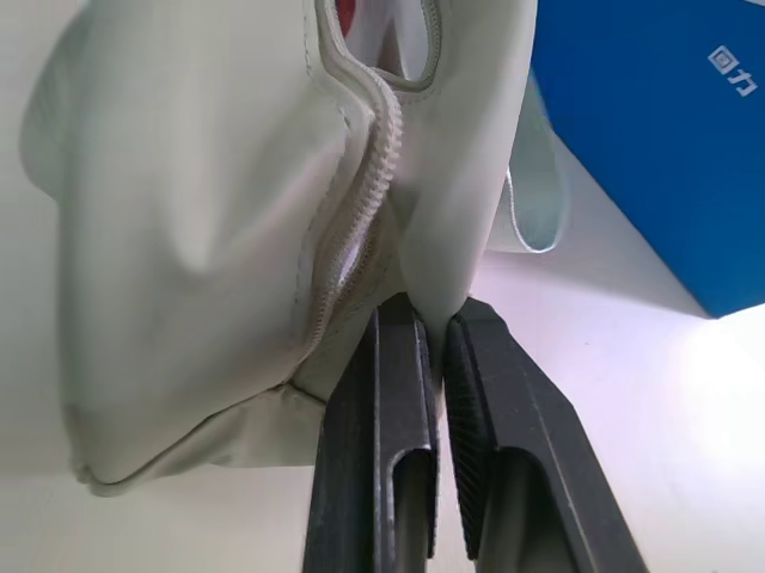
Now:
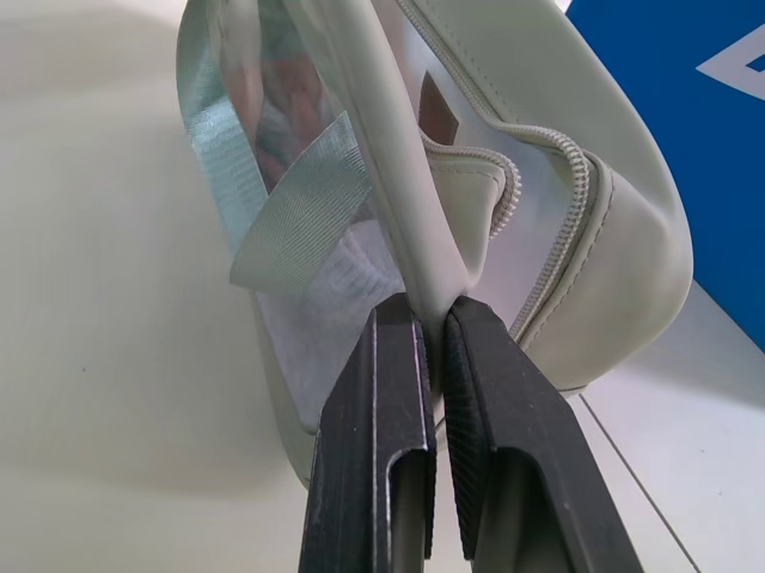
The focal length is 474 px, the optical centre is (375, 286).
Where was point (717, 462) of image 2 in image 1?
[585, 358]
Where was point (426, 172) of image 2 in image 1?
moved
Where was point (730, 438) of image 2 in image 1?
[600, 336]
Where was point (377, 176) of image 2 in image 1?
moved
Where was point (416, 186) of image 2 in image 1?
moved
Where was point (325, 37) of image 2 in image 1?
out of view
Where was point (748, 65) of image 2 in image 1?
out of view
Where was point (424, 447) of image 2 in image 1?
on the gripper
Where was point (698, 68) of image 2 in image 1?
out of view
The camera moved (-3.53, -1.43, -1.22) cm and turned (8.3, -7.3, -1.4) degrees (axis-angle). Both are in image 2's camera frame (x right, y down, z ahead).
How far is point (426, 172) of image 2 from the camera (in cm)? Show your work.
Same point in image 1: it moved, so can't triangulate
Depth ≈ 8.8 cm
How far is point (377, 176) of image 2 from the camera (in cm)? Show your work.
Same point in image 1: it moved, so can't triangulate
Depth ≈ 8.8 cm
